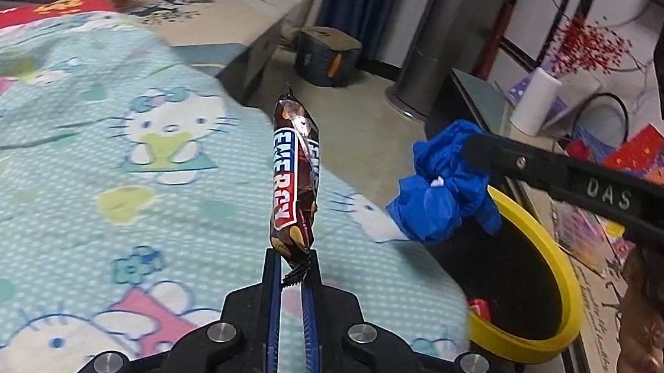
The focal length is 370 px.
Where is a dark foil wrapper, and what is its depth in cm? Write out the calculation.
Pixel: (295, 131)
Edge pixels: (273, 186), (317, 187)
Size in the image = √((317 - 273)² + (187 - 186)²) = 44 px
Real size ≈ 1.5 cm
Distance from the camera = focal length × real size / size in the image = 370 × 1.5 / 44 = 12.6 cm
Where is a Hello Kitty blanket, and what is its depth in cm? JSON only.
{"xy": [55, 195], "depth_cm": 19.4}
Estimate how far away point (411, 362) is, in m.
0.065
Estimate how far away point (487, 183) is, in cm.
17.8
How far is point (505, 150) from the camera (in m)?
0.158
